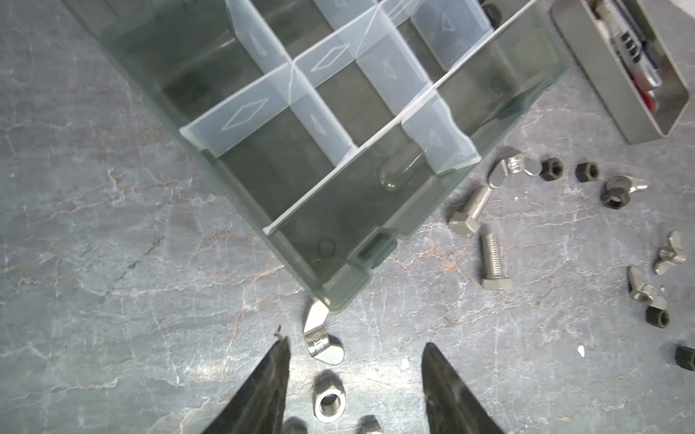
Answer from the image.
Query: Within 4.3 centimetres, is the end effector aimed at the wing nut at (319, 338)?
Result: nope
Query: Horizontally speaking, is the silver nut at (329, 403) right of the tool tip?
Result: nope
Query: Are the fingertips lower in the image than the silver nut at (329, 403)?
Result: nope
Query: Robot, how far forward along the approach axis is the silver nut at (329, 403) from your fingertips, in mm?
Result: 49 millimetres
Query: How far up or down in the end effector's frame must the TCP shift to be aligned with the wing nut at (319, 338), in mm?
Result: 72 millimetres down
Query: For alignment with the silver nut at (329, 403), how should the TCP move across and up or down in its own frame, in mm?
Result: 19 millimetres left, then 126 millimetres down
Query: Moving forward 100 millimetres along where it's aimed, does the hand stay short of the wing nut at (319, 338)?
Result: nope
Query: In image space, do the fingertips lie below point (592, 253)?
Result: yep
